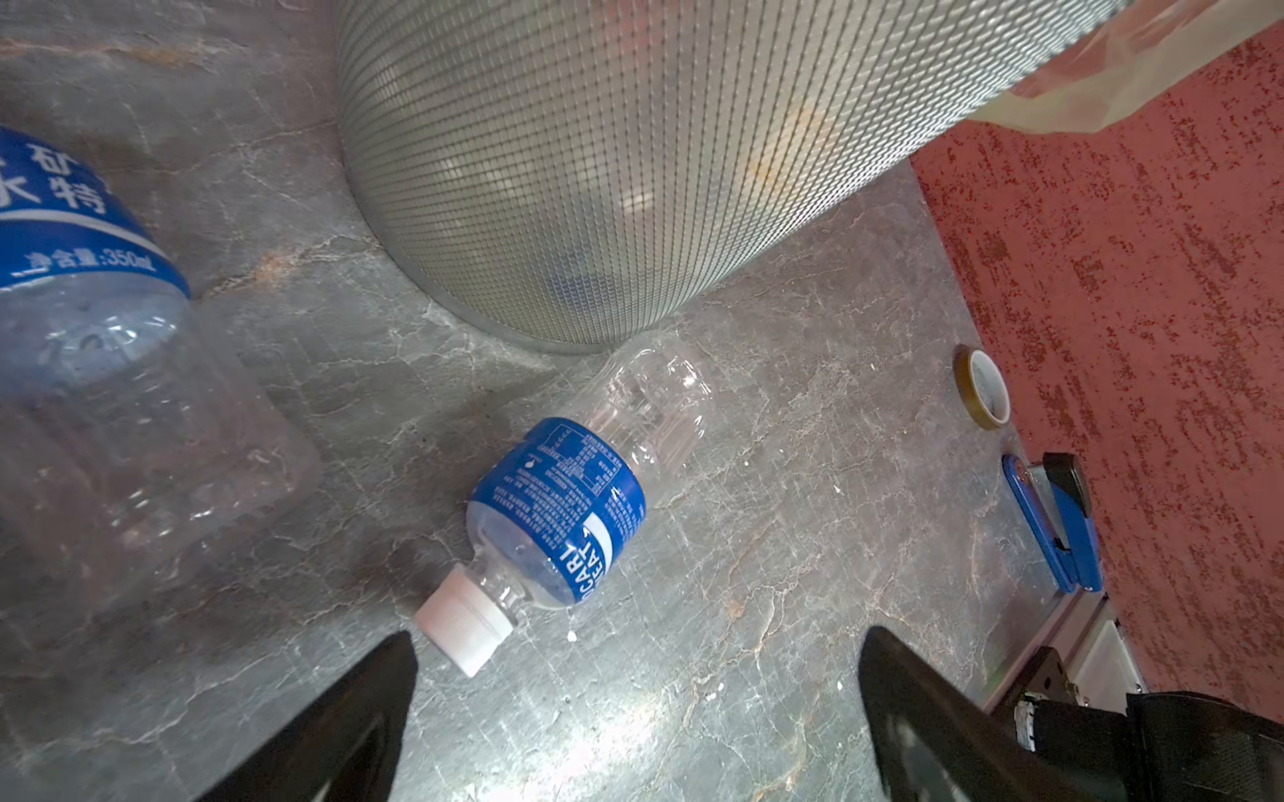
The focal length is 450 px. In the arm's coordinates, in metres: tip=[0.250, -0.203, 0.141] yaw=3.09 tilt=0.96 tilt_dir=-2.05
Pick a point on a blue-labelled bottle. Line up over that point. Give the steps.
Blue-labelled bottle: pixel (559, 505)
Spot straight below the gripper: (510, 629)
Gap right in the picture ≈ 0.009 m
Gap up in the picture ≈ 0.040 m
Picture right, in the arm's axes = (cos(yaw), sin(yaw)) = (cos(3.09), sin(3.09)) = (-0.999, 0.052)
Picture up, in the arm's axes = (-sin(yaw), cos(yaw)) = (-0.052, -0.999)
Move = gap right * picture right + gap up * picture up = 0.009 * (-0.999, 0.052) + 0.040 * (-0.052, -0.999) = (-0.011, -0.039) m
New position = tip + move = (0.250, -0.203) + (-0.011, -0.039) = (0.239, -0.242) m
Length of the move = sqrt((-0.011)^2 + (-0.039)^2) = 0.041 m
Already lined up (within 0.02 m)? 0.041 >= 0.02, so no
